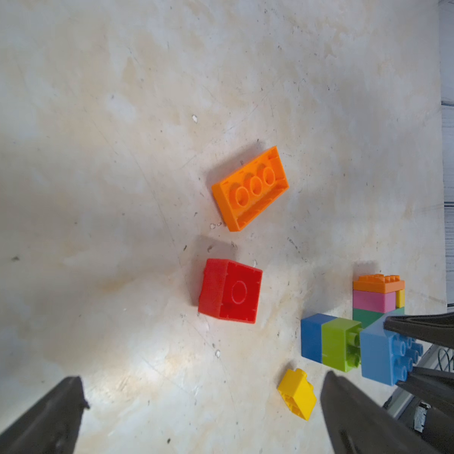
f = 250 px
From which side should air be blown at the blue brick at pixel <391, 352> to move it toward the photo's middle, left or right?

right

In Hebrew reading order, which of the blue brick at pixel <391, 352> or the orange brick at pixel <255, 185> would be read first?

the blue brick

